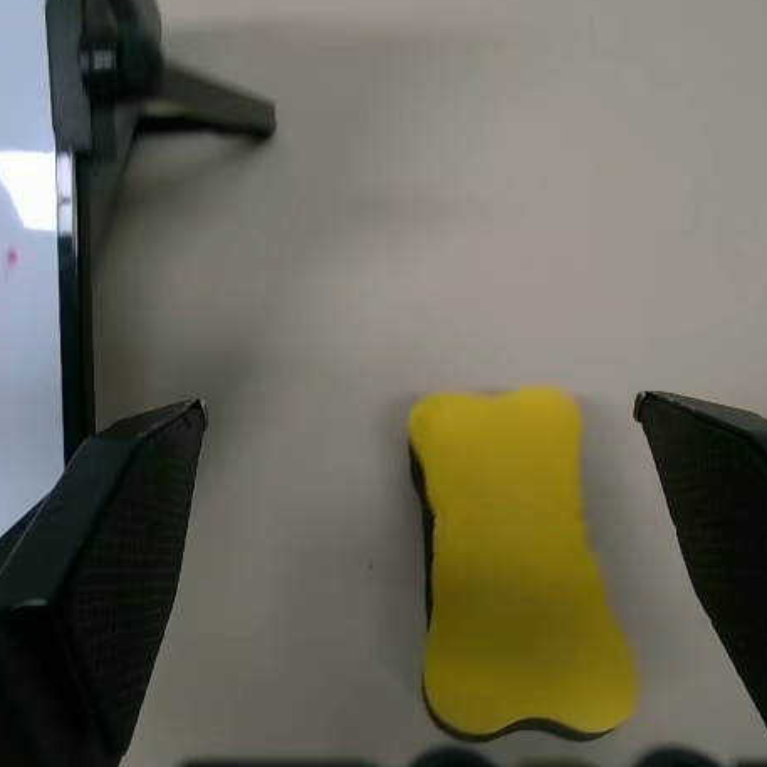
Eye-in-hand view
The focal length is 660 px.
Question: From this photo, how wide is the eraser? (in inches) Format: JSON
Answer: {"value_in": 1.4}

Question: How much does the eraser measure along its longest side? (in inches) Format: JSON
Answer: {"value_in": 2.9}

